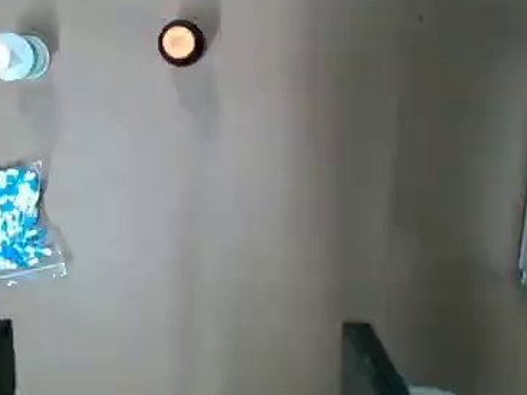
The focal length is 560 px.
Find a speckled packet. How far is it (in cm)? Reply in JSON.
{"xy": [17, 242], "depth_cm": 63.0}
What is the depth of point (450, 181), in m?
0.615
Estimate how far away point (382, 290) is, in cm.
63.5
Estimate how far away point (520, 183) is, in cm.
61.3
